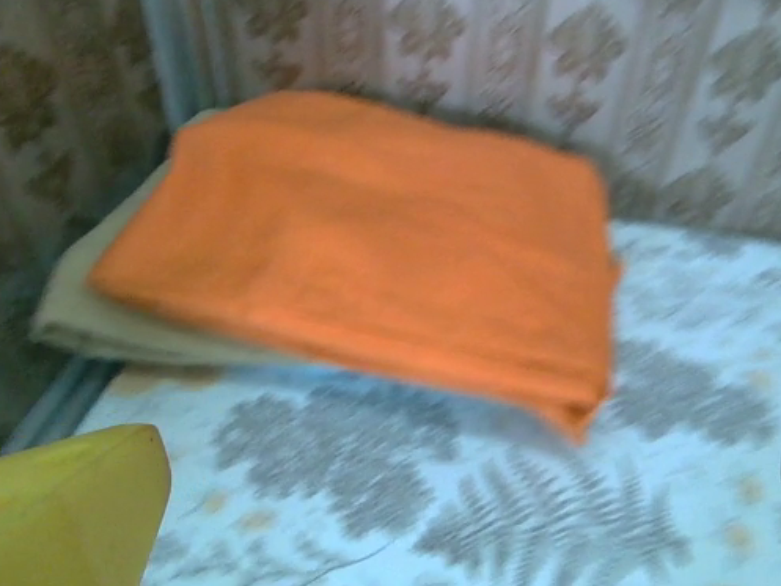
How far must the arm move sideways so the gripper is aligned with the folded beige cloth at (x=85, y=310)? Report lengths in cm.
24.0 cm left

How far should the end effector advance along its axis to be level with the folded beige cloth at (x=85, y=310)? Report lengths in cm.
~25.2 cm

